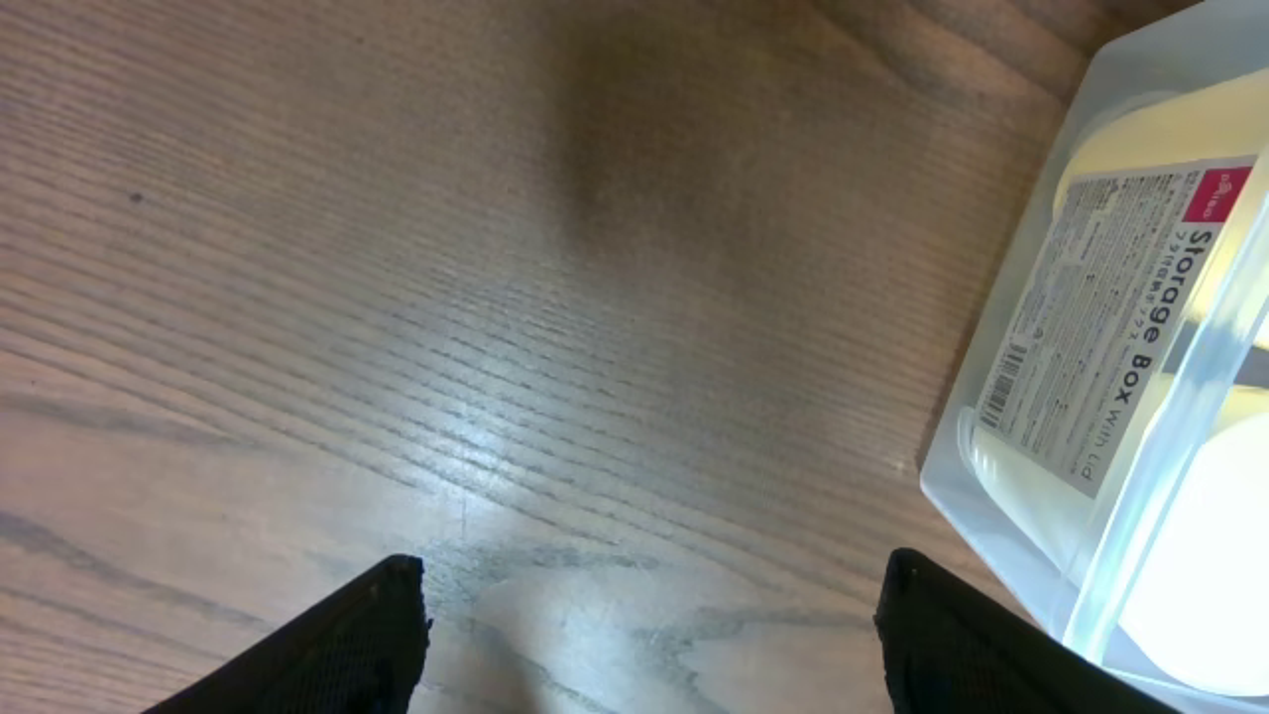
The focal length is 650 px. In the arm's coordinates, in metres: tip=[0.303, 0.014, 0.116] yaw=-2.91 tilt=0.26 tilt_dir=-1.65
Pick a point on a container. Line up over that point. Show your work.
Container: at (1099, 457)
Where the gripper would land: (607, 382)
Gap right in the image ~ 0.110 m
Gap up in the image ~ 0.002 m
Image right, in the arm's axes = (cos(yaw), sin(yaw)) = (cos(-2.91), sin(-2.91)) = (-0.973, -0.230)
Image up, in the arm's axes = (-sin(yaw), cos(yaw)) = (0.230, -0.973)
Move = gap right * image right + gap up * image up = 0.110 * (-0.973, -0.230) + 0.002 * (0.230, -0.973) = (-0.107, -0.027) m
New position = tip + move = (0.303, 0.014) + (-0.107, -0.027) = (0.196, -0.013) m
Distance to move = sqrt((-0.107)**2 + (-0.027)**2) = 0.110 m
Already lined up (within 0.02 m)? 0.110 >= 0.02, so no
